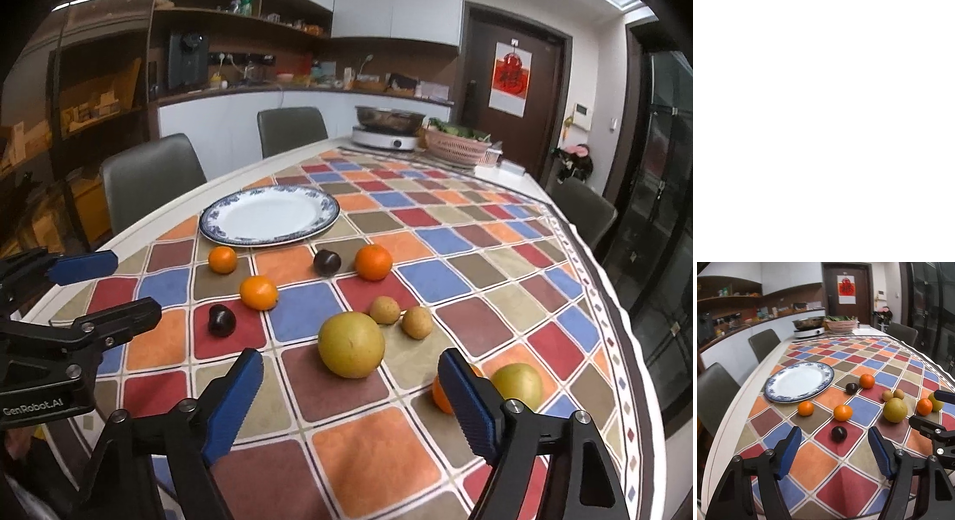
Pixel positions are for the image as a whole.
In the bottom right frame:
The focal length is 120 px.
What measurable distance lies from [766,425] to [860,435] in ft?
0.647

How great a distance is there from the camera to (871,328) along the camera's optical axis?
3.597ft

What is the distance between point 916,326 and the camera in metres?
1.313

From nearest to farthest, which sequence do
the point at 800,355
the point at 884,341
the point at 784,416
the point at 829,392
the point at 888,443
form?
1. the point at 888,443
2. the point at 784,416
3. the point at 829,392
4. the point at 800,355
5. the point at 884,341

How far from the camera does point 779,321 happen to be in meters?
1.713

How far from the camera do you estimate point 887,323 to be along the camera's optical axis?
1.796 m

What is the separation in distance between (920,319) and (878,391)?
1885 mm

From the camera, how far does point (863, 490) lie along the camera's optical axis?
0.125 m

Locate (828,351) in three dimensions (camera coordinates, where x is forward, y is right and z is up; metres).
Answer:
(0.554, 0.008, 0.187)

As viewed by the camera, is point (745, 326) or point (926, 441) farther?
point (745, 326)

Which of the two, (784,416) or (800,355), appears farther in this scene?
(800,355)

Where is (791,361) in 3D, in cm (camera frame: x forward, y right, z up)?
(51.2, -15.1, 13.2)

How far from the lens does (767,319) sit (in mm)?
1650

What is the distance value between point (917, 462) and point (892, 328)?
1.092m

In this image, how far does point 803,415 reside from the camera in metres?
0.244

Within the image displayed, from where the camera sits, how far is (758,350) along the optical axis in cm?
79.2

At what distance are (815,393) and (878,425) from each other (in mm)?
157
